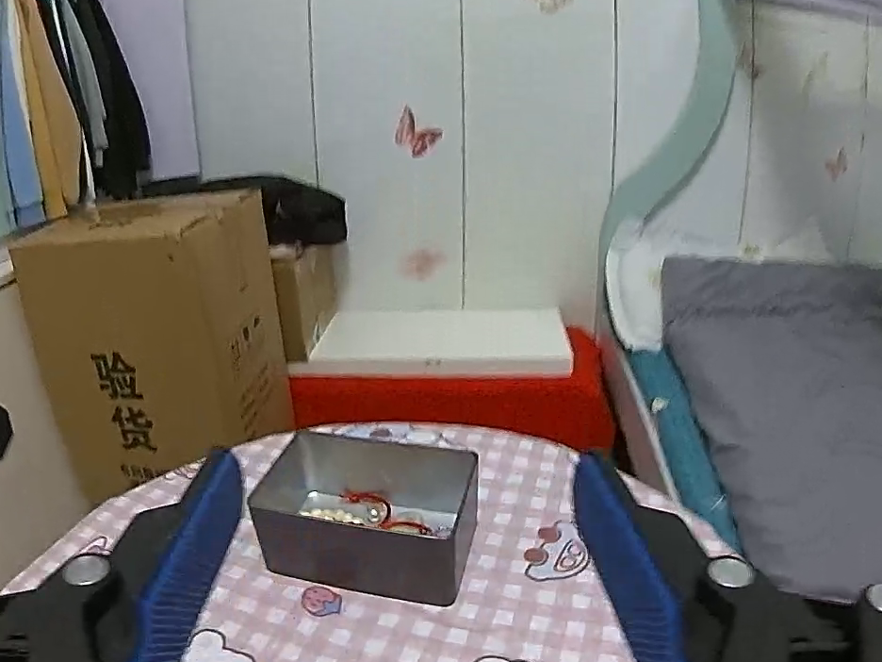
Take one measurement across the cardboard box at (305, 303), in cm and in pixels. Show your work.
Real span ~ 27.0 cm
Opposite edges: (301, 247), (309, 356)
Span in pixels = sqrt((309 - 301)**2 + (356 - 247)**2) = 109 px
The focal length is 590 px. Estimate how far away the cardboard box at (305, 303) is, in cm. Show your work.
Depth = focal length * real span / span in pixels = 590 * 27.0 / 109 = 146.1 cm
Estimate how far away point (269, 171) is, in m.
1.562
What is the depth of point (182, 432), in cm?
104.1
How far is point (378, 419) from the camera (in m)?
1.378
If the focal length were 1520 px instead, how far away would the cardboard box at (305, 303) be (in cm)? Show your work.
Depth = focal length * real span / span in pixels = 1520 * 27.0 / 109 = 376.5 cm
